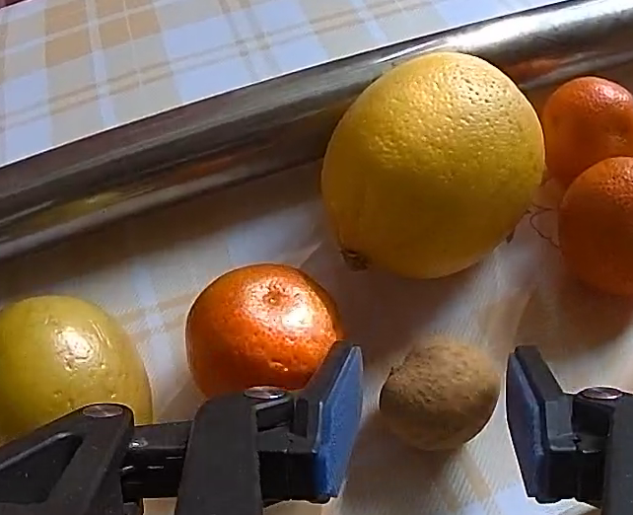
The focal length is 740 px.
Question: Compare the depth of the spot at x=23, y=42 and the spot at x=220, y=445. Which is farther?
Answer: the spot at x=23, y=42

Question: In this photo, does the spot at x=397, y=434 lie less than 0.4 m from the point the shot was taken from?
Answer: yes

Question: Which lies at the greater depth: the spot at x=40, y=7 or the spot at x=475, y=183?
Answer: the spot at x=40, y=7

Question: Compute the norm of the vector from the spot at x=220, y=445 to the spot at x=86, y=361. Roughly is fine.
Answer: ~0.08 m

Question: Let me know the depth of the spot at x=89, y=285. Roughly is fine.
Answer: ~0.21 m

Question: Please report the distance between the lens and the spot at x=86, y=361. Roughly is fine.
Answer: ~0.16 m

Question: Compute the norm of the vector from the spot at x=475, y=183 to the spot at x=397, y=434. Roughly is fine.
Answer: ~0.06 m

